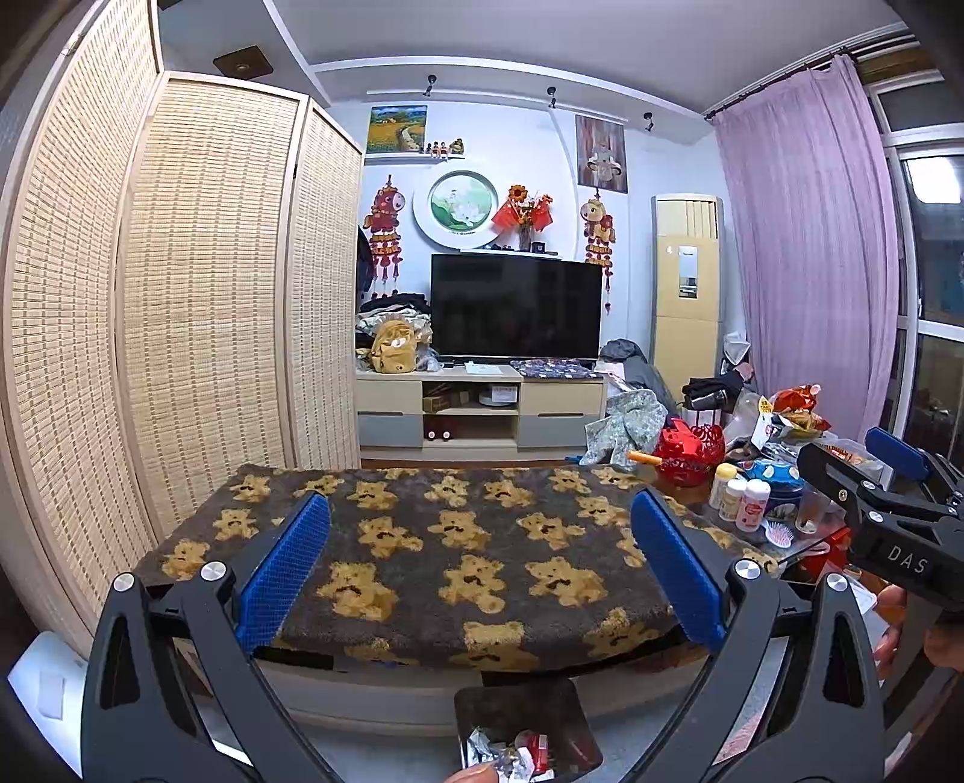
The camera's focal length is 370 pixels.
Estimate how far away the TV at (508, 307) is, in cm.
235.7
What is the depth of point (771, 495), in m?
0.61
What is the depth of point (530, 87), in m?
1.89
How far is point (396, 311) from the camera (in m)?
2.09
